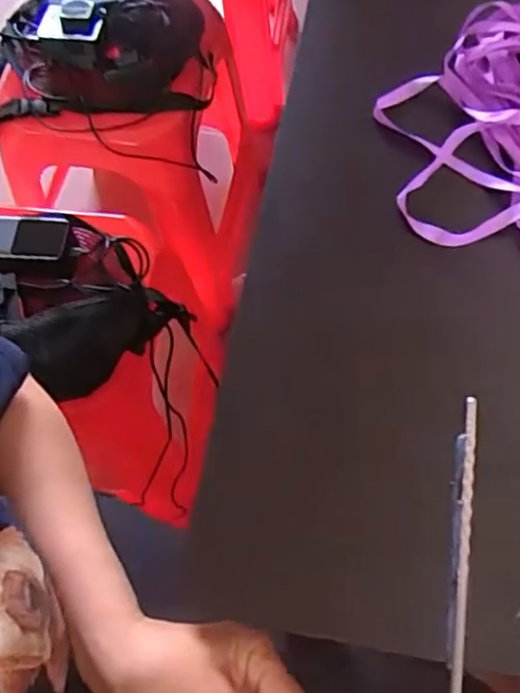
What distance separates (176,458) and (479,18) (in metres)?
0.605

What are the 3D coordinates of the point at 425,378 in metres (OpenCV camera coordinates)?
(0.113, 0.021, 0.449)

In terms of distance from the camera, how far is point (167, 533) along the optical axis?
1.735ft

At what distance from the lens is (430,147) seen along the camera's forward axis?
47.6 centimetres

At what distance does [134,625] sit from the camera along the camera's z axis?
37.3 cm

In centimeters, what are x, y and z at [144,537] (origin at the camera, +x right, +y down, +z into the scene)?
(-8.9, 14.7, 52.3)

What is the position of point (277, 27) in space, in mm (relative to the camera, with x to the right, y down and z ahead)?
(44, -809, 1653)

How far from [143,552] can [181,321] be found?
371 millimetres

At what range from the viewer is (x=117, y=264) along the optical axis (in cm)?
75.0

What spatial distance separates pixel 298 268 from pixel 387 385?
0.349 feet

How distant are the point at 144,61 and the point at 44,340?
45.3cm

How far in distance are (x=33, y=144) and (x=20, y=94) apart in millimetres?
69

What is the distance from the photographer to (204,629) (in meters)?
0.375

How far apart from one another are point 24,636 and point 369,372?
260 mm

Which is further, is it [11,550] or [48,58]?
[48,58]

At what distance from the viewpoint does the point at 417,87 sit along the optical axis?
50.3 cm

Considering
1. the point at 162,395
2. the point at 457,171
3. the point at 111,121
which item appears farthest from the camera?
the point at 111,121

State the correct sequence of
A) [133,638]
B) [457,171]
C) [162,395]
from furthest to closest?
[162,395] > [457,171] > [133,638]

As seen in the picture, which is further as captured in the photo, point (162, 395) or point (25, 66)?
point (25, 66)

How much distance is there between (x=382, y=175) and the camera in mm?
491

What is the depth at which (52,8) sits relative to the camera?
91.5cm

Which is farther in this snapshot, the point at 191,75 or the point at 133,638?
the point at 191,75

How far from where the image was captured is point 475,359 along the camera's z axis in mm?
439
